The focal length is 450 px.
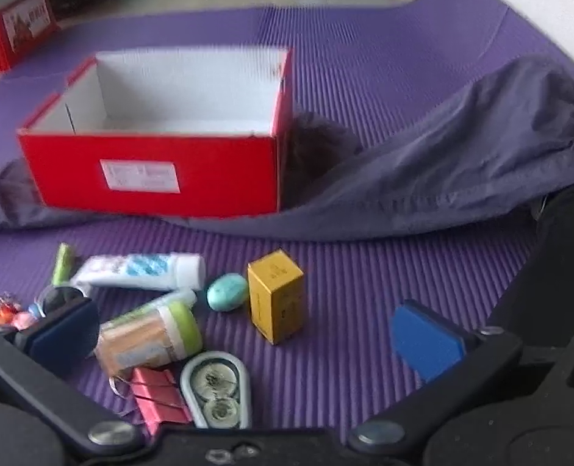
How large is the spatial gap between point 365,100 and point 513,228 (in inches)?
13.52

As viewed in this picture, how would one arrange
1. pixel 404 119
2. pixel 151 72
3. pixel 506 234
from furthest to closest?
1. pixel 404 119
2. pixel 151 72
3. pixel 506 234

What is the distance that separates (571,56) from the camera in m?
0.55

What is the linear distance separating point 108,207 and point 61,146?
91 mm

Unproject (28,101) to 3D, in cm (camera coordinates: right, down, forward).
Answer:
(-50.8, -25.4, 76.6)

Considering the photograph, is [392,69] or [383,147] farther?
[392,69]

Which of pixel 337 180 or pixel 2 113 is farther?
pixel 2 113

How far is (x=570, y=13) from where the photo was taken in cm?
52.7

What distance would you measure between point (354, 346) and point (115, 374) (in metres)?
0.20

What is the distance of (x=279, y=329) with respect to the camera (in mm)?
364

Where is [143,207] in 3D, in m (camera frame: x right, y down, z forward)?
(-0.158, -0.027, 0.483)

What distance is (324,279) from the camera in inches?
17.03

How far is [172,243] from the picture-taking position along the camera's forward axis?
18.56 inches

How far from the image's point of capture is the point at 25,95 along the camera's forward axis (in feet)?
2.58

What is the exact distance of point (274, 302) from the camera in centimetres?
34.0

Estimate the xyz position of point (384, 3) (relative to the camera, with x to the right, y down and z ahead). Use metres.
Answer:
(0.309, -0.687, 1.234)

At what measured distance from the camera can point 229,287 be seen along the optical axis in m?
0.40

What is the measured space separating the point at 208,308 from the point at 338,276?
126mm

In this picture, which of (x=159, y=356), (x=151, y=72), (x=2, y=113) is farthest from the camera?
(x=2, y=113)

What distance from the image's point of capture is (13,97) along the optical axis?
0.78 meters

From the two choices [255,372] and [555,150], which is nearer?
[255,372]

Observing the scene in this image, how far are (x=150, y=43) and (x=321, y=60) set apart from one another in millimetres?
423

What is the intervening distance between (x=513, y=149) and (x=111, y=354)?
16.92 inches
